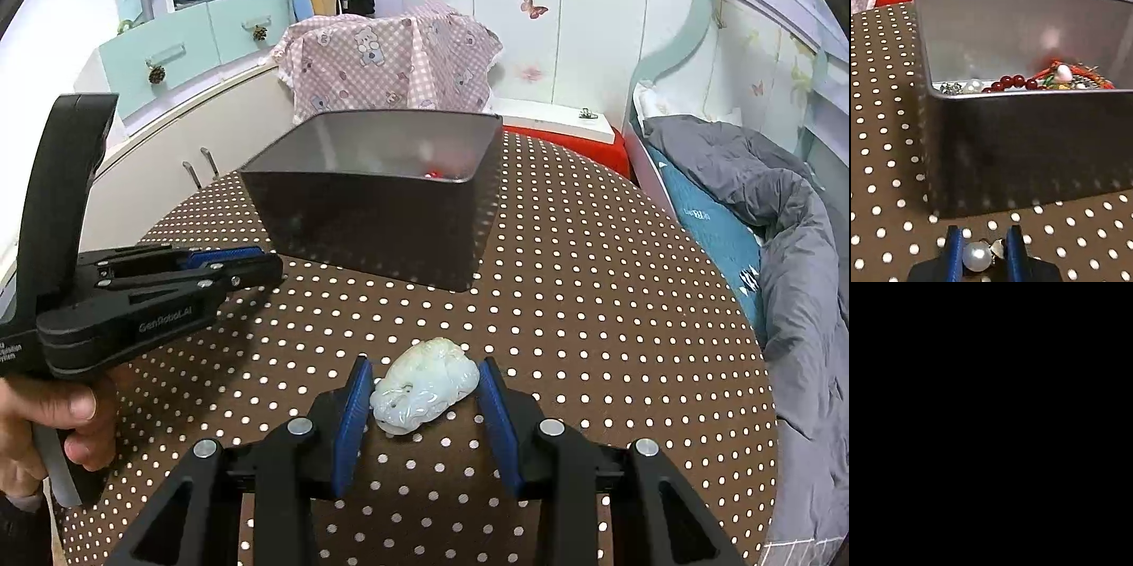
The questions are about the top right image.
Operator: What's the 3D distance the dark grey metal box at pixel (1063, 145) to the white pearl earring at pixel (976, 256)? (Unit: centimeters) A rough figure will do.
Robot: 5 cm
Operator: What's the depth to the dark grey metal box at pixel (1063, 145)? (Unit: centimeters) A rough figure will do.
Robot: 12 cm
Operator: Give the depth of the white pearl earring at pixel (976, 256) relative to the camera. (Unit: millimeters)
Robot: 121 mm
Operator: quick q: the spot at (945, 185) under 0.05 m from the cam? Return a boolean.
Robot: false
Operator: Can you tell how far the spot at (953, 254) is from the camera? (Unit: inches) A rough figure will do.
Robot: 4 in
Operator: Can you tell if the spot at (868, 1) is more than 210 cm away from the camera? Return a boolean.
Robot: false
